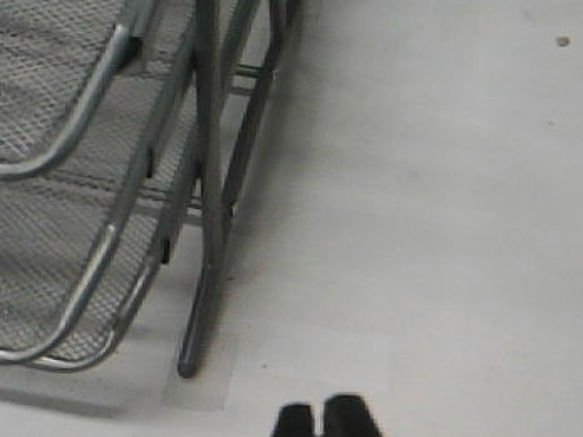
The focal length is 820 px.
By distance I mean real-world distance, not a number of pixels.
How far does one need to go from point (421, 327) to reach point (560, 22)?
248 mm

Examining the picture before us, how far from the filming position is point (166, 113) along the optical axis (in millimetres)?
314

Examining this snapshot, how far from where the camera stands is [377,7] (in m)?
0.545

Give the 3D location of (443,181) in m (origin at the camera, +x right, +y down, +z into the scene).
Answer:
(0.086, -0.021, 0.464)

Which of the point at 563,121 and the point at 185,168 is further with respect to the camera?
the point at 563,121

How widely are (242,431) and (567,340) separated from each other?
0.167 meters

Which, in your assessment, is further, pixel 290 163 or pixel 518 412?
pixel 290 163

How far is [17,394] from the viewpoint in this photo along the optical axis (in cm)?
38.8

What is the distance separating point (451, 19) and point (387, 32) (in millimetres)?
44

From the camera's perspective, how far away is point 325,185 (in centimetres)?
46.1

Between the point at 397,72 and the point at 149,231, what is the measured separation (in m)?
0.205

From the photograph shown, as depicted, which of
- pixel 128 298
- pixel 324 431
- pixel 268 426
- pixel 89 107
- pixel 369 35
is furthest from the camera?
pixel 369 35

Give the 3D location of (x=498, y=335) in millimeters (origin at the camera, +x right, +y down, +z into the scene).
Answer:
(104, 59, 409)

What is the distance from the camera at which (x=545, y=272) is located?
0.431m

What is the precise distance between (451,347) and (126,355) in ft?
0.522

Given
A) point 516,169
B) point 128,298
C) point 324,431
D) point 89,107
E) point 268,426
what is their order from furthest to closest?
point 516,169 > point 268,426 > point 128,298 > point 89,107 > point 324,431

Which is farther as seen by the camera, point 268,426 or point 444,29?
point 444,29

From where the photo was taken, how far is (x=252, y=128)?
0.459 m

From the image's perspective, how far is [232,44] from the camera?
420 millimetres

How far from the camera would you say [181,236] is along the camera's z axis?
0.440m

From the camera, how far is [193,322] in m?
0.400

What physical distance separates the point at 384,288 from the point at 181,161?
0.124 meters

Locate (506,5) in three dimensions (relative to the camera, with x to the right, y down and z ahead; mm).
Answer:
(142, -140, 547)
